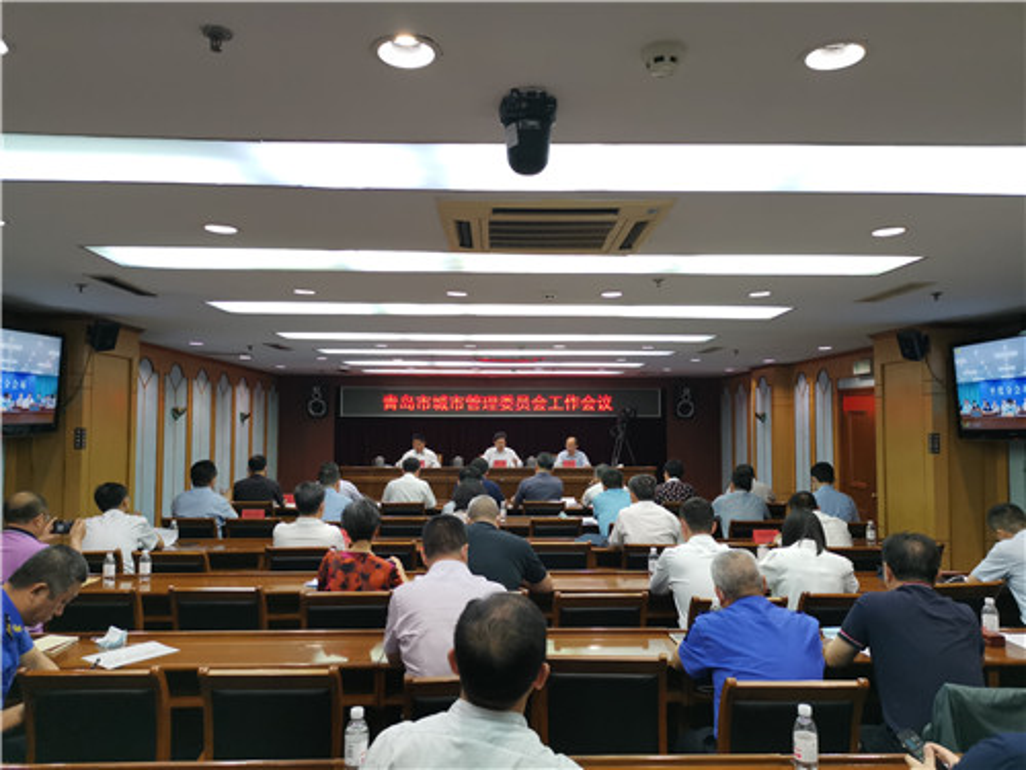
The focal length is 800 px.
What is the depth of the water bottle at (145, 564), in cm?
475.1
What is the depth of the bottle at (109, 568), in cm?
462.4
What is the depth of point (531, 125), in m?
2.058
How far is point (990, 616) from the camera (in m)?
3.354
